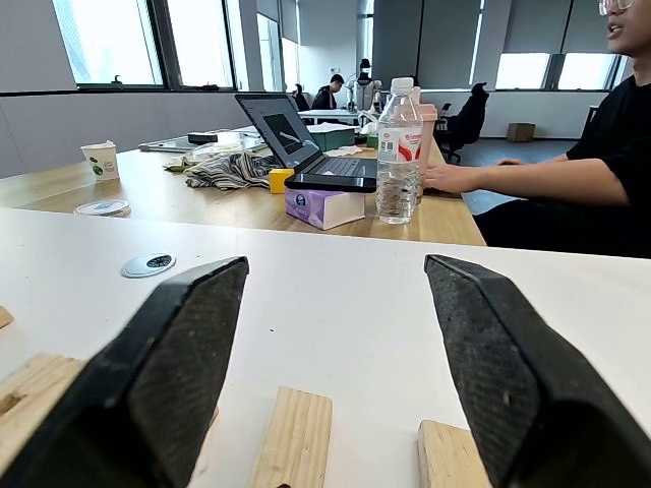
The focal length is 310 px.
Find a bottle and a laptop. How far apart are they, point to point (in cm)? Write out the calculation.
Bottle: pixel (401, 121), depth ~ 47.4 cm
Laptop: pixel (272, 112), depth ~ 86.4 cm
Offset across the image ~ 33.5 cm
Depth offset = 86.4 - 47.4 = 39.0 cm
Distance = sqrt(offset across the image**2 + depth offset**2) = sqrt(33.5**2 + 39.0**2) = 51.4 cm
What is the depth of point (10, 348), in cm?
26.1
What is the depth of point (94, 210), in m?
0.573
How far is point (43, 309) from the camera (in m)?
0.308
